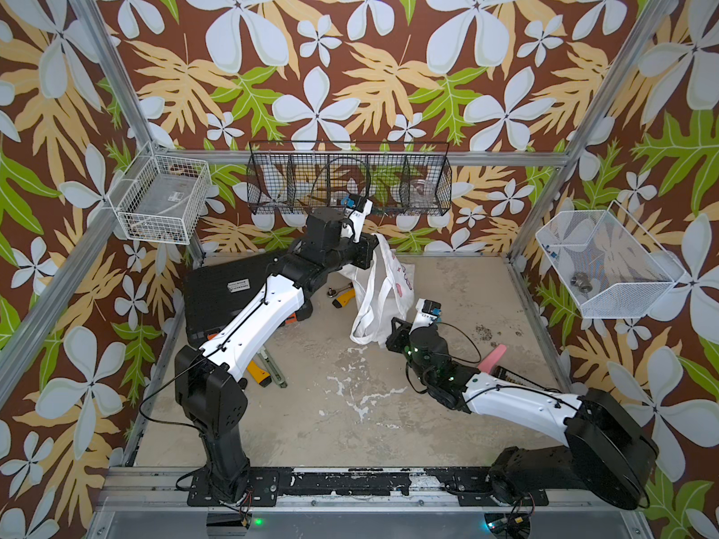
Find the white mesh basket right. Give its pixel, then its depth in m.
(605, 262), 0.834 m
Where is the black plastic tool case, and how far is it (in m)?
(226, 290), 1.038 m
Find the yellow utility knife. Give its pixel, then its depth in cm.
(343, 300), 107.3 cm
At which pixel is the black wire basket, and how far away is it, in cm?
(391, 178), 99.3 cm
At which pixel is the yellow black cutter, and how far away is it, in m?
(264, 379), 0.910 m
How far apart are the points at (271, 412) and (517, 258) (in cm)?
103.3
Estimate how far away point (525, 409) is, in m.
0.512
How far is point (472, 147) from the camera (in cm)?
95.0
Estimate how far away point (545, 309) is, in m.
1.101
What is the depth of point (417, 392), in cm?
72.9
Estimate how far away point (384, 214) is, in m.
0.954
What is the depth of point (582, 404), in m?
0.472
